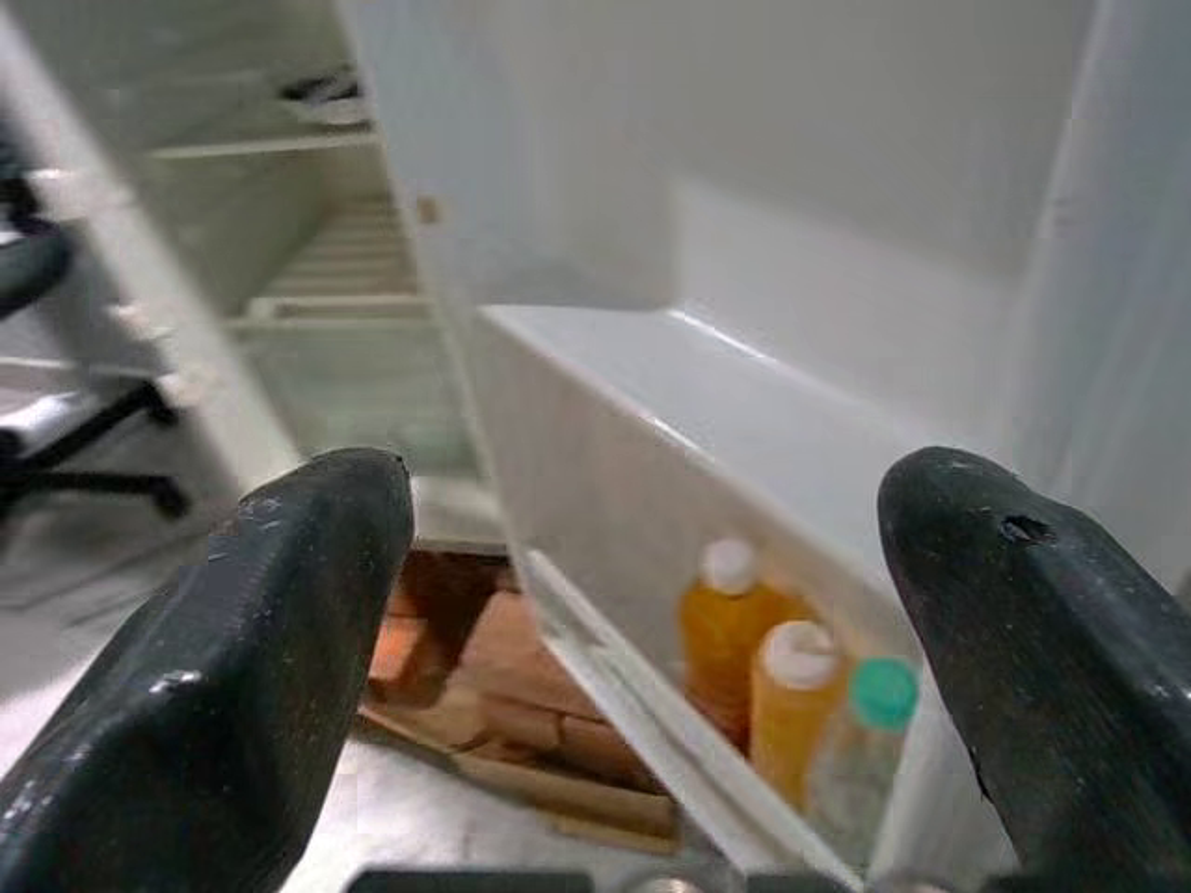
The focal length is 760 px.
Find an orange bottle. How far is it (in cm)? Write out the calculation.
Location: (801, 665)
Edges: (752, 696), (827, 722)
Span in the image = √((827 - 752)² + (722 - 696)²) = 79 px
True span ≈ 4.4 cm
Depth = focal length × true span / span in the image = 760 × 4.4 / 79 = 42.3 cm
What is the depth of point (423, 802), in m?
0.891
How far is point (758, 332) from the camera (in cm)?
36.1
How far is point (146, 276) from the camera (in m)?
0.725
